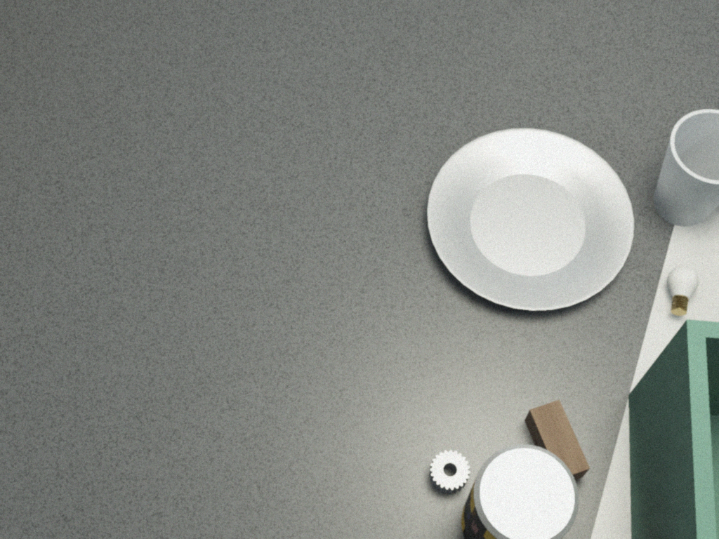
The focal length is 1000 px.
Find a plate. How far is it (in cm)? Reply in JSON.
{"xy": [530, 219], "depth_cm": 91.5}
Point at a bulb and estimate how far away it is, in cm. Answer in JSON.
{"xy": [682, 288], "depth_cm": 86.3}
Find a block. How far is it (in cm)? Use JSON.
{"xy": [557, 436], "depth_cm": 80.2}
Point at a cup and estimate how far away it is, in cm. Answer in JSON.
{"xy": [701, 157], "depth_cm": 90.0}
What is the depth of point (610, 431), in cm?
83.5
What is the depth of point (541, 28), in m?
1.011
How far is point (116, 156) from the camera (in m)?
0.950
